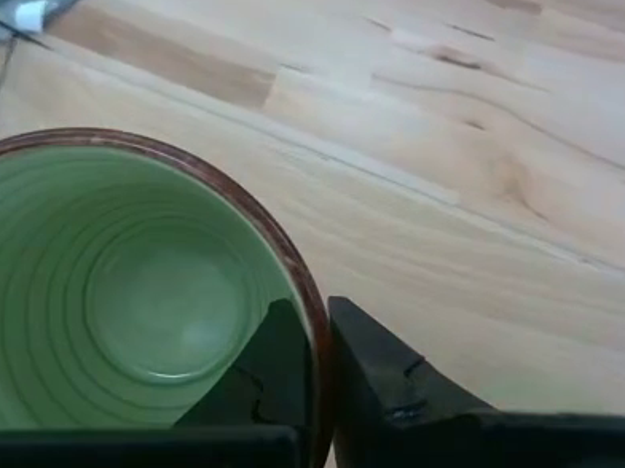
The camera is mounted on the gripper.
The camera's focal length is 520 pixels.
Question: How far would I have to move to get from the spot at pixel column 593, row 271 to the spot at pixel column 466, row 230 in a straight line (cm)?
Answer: 5.1

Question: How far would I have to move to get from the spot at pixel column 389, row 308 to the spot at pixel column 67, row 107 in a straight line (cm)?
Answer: 17.2

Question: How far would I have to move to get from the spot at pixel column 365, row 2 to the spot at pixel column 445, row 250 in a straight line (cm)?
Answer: 22.0

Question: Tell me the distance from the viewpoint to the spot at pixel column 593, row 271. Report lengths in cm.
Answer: 21.6

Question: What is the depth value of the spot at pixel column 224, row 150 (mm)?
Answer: 225

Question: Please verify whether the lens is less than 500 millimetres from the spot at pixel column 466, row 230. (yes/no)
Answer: Yes.

